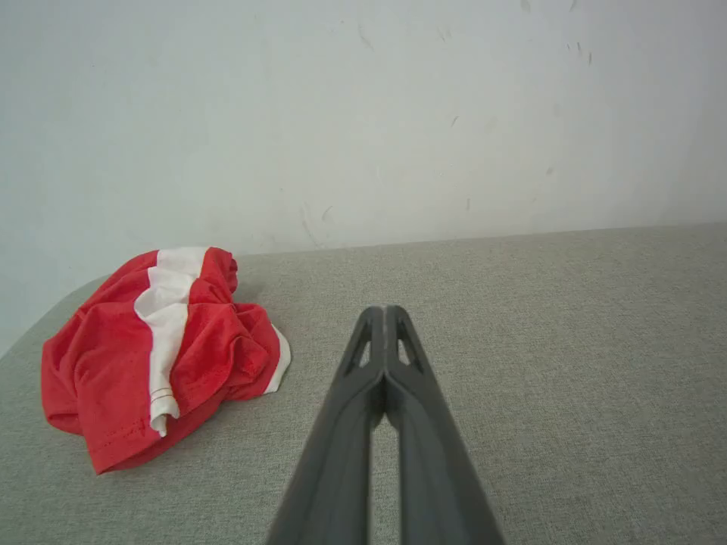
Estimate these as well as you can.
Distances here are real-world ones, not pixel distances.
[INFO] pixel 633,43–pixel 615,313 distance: 40 centimeters.
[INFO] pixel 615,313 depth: 31 centimeters.
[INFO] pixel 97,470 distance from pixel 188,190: 45 centimeters.
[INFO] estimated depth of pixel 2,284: 70 centimeters.
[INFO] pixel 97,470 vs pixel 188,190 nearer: Pixel 97,470.
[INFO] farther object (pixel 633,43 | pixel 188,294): Pixel 633,43.
